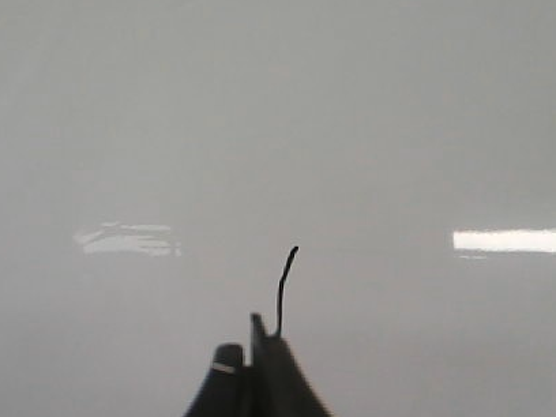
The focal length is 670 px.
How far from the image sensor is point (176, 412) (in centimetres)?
43.9

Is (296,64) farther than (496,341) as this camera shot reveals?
Yes

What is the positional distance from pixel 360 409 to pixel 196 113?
8.75 inches

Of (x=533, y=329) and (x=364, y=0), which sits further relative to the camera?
(x=364, y=0)

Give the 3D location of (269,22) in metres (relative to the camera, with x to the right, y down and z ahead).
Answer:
(-0.006, -0.127, 0.458)

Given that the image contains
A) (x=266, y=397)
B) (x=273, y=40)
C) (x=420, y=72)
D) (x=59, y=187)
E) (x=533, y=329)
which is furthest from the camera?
(x=59, y=187)

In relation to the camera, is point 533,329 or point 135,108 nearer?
point 533,329

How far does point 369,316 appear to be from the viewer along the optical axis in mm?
407

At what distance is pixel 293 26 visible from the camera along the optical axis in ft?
1.484

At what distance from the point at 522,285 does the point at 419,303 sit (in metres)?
0.057

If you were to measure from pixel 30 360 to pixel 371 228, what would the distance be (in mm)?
265

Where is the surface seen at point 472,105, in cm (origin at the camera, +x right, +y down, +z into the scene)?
(11.5, -6.1, 40.6)

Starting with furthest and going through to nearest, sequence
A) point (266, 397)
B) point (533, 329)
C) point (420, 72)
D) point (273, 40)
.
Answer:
point (273, 40) → point (420, 72) → point (533, 329) → point (266, 397)

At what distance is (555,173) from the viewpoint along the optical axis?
385 millimetres

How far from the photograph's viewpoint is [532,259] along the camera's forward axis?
15.08 inches

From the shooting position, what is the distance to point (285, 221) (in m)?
0.433

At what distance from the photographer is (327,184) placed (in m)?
0.428

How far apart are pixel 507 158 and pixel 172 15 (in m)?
0.252

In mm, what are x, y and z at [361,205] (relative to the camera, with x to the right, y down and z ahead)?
(52, -2, 419)

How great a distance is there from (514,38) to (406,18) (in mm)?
65

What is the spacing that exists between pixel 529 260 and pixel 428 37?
14.7 centimetres

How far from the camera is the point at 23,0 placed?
0.530m

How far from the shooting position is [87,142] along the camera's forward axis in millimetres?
491
